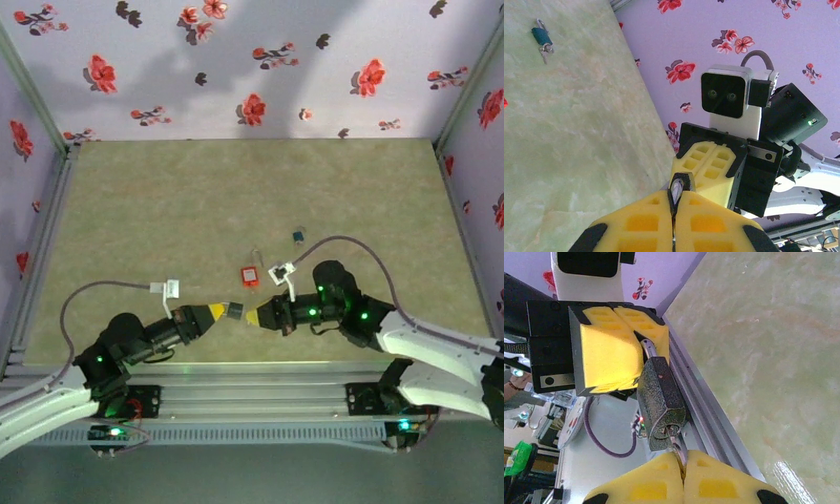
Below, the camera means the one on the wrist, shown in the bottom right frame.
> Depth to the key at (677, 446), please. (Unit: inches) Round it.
4 in
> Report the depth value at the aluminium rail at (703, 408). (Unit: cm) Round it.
36 cm
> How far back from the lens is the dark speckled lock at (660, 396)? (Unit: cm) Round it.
9 cm
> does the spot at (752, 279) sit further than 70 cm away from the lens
No
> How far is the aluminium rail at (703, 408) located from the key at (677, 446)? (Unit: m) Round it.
0.27 m
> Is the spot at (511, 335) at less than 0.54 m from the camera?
Yes
